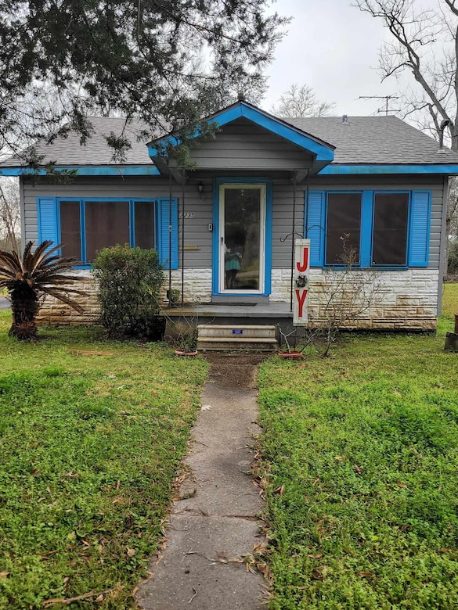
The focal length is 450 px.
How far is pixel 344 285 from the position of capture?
883cm

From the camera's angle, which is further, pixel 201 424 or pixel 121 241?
pixel 121 241

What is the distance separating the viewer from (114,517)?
253 centimetres

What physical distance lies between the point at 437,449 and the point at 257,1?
12.9ft

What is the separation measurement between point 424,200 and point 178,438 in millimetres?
7297

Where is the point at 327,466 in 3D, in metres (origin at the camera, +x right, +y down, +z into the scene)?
(0.69, 1.13, 3.14)

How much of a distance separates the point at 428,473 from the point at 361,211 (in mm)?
6611

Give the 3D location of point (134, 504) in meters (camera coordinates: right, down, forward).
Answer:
(-0.56, 1.19, 2.68)

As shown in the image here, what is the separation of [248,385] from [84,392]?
1846 mm

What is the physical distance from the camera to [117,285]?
760cm

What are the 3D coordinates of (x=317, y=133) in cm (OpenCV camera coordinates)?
(211, -409, 1070)

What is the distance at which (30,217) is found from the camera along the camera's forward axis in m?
9.12

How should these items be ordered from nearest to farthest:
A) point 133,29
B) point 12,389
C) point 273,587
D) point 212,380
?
point 273,587, point 133,29, point 12,389, point 212,380

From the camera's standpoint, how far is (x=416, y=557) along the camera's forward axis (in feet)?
7.28

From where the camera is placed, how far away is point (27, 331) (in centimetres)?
776

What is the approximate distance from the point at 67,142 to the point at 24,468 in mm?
8570

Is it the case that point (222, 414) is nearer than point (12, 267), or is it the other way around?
point (222, 414)

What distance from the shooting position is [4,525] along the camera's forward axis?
7.97 ft

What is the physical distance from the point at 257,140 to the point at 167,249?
287cm

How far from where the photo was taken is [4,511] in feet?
8.33

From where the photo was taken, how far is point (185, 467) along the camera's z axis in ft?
10.6

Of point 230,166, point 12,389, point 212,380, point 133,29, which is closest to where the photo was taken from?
point 133,29

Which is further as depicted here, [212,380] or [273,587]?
[212,380]
